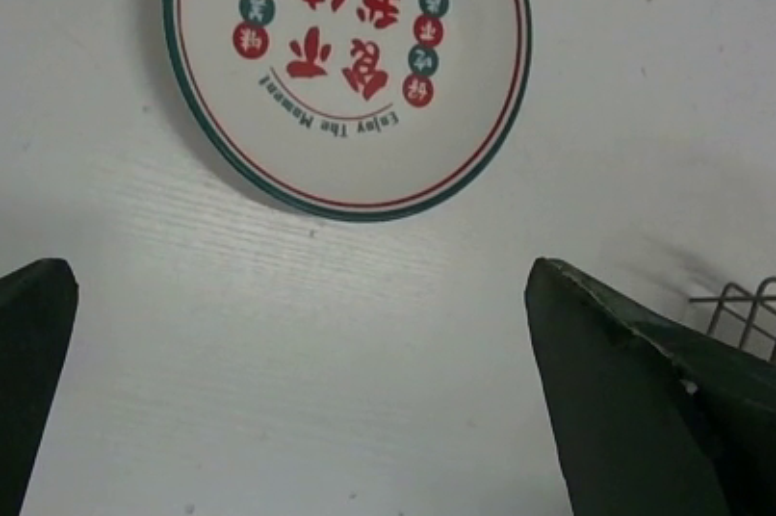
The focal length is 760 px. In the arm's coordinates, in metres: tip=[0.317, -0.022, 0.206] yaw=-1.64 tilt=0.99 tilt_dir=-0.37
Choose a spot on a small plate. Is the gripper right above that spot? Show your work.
Small plate: at (347, 4)
Going straight down, the gripper lands at: (129, 250)
Offset right in the picture: about 0.104 m
Offset up in the picture: about 0.119 m
Picture right, in the arm's axes = (cos(yaw), sin(yaw)) = (cos(-1.64), sin(-1.64)) = (-0.069, -0.998)
Picture up, in the arm's axes = (-sin(yaw), cos(yaw)) = (0.998, -0.069)
Move = offset right * picture right + offset up * picture up = 0.104 * (-0.069, -0.998) + 0.119 * (0.998, -0.069) = (0.112, -0.112) m
Target = tip + move = (0.317, -0.022) + (0.112, -0.112) = (0.429, -0.134) m
Distance to move = sqrt(0.112^2 + (-0.112)^2) = 0.158 m
Lined up (within 0.02 m)? 0.158 >= 0.02, so no
